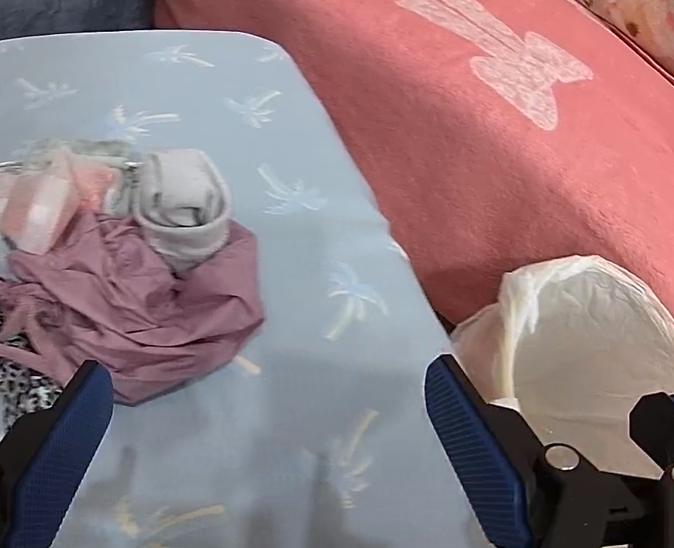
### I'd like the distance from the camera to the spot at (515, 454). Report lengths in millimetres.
84 millimetres

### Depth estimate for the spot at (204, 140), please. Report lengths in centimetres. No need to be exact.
31 centimetres

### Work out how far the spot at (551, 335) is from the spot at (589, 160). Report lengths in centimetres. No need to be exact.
17 centimetres

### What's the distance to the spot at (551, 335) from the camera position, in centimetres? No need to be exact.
43 centimetres

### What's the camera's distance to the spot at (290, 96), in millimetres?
373 millimetres

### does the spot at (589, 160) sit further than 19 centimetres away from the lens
yes

